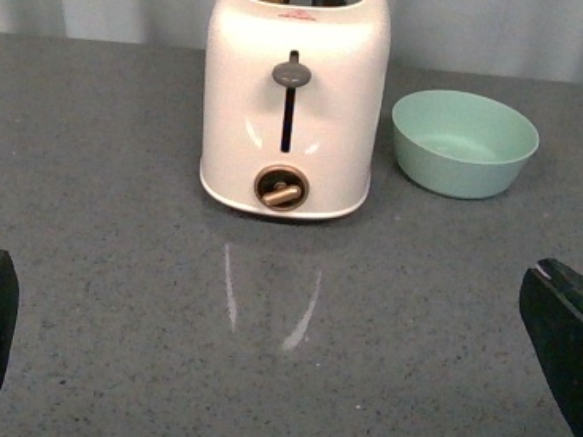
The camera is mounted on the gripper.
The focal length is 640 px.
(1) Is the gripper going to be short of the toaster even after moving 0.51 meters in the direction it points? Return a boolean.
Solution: False
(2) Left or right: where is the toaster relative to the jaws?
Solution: Hmm, right.
